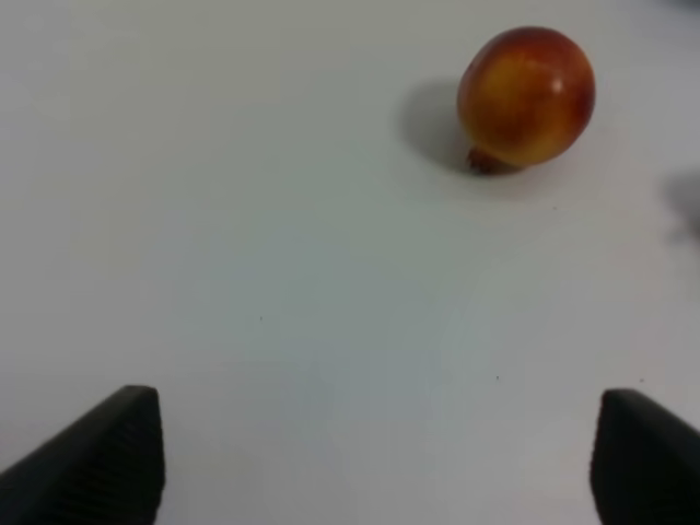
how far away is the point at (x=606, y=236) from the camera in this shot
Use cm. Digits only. 39.7
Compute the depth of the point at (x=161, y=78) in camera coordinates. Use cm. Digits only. 44.9
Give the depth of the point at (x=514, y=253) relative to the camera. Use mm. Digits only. 390
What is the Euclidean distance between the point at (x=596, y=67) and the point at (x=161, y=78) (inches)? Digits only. 11.8
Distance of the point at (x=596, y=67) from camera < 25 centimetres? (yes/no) No.
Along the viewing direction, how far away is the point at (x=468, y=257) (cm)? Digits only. 38.8
